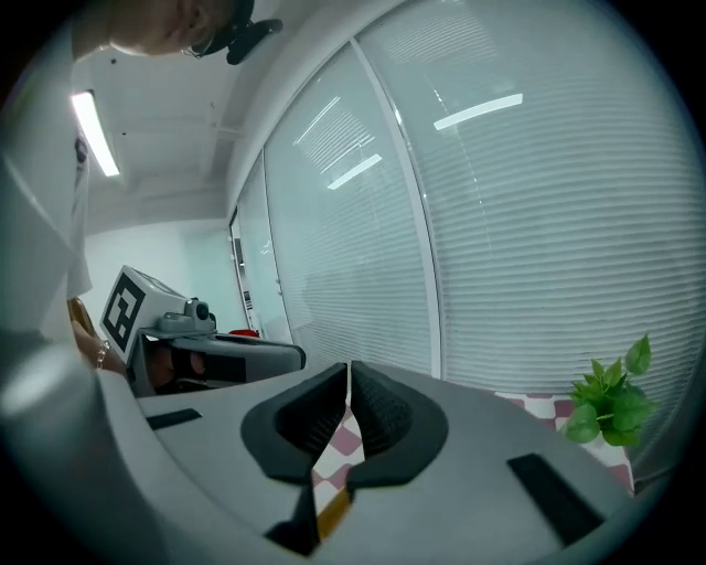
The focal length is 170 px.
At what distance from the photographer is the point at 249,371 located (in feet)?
0.321

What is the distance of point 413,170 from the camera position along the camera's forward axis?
437 mm

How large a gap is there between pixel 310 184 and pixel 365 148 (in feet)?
1.223

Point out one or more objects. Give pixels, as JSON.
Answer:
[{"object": "plant", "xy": [610, 398]}]

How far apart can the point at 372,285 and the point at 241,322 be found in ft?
9.290

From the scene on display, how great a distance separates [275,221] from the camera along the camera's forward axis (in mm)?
1131

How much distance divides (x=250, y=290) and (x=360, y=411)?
7.202ft

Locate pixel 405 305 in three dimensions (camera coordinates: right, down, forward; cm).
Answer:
(18.3, 9.3, 55.7)

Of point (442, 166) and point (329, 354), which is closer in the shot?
point (442, 166)

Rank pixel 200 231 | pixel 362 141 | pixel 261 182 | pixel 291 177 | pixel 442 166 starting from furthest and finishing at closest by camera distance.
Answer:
pixel 200 231 > pixel 261 182 > pixel 291 177 > pixel 362 141 > pixel 442 166

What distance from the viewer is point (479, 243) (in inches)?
14.83

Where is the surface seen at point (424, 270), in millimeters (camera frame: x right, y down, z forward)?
(212, -22, 469)

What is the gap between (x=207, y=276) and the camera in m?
2.247

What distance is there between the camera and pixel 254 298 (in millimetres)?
1837

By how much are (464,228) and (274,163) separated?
1339 millimetres

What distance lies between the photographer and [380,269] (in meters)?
0.607

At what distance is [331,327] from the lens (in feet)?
2.828

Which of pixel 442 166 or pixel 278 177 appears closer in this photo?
pixel 442 166
